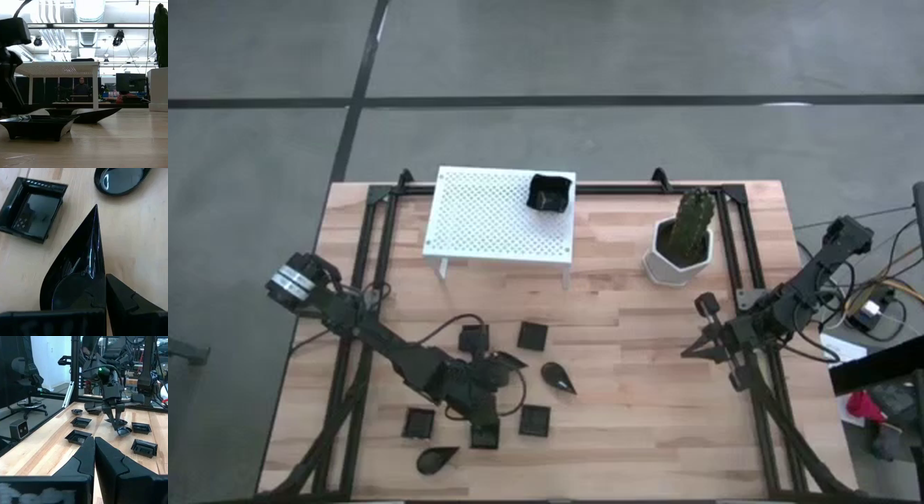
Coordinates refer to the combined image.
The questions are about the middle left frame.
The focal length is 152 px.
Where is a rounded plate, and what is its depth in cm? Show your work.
Pixel: (121, 178)
Edge pixels: (94, 181), (140, 181)
Apparent size = 140 - 94 = 46 px
Actual size: about 4.5 cm
Depth = focal length * actual size / apparent size = 152 * 4.5 / 46 = 14.9 cm
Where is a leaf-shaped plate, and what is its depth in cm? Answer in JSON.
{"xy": [78, 269], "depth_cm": 11.6}
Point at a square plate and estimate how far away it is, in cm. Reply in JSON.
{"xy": [30, 209], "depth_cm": 15.9}
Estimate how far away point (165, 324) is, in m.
0.037
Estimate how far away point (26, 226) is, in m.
0.155
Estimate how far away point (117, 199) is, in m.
0.148
